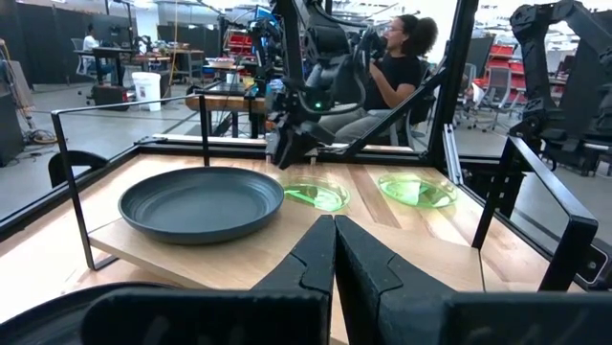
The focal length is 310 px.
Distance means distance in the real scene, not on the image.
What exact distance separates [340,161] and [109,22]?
16.104ft

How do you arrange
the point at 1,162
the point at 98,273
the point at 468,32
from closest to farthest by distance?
the point at 98,273
the point at 468,32
the point at 1,162

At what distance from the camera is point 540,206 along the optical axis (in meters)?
3.036

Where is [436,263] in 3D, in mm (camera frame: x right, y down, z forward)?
(142, 97, 342)

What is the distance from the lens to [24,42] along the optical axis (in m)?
4.330

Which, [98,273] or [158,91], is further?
[158,91]

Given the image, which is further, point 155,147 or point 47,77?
point 47,77

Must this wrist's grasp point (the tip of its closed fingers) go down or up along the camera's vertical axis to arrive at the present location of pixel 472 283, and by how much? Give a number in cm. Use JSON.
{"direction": "down", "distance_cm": 9.0}

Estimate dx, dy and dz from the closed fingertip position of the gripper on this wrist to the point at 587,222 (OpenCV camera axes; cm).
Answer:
(12.8, 0.4, 4.1)

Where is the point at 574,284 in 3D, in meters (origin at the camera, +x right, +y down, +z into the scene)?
(0.337, 0.137, 0.388)

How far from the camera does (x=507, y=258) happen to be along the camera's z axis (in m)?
0.438

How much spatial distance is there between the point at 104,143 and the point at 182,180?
347.2 cm

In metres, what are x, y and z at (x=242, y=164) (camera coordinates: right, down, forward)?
(-0.158, -0.027, 0.747)

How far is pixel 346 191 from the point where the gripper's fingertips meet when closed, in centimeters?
52.6

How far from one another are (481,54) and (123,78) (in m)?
5.026

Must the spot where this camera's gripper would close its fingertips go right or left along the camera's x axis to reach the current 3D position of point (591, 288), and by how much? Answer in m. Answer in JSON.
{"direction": "right", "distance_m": 0.334}

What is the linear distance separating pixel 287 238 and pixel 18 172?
143.88 inches

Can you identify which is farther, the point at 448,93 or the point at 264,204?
the point at 448,93

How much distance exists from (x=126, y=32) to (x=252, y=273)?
519.4 cm

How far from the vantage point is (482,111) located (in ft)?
13.955

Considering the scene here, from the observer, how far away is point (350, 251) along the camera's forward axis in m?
0.078

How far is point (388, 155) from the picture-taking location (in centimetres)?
83.7

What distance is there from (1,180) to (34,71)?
2.726 m

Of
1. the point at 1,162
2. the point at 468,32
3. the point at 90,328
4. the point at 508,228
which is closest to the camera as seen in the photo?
the point at 90,328

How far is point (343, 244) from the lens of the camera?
0.084 m

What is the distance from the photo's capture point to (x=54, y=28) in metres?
4.356

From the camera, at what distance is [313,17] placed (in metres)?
0.580
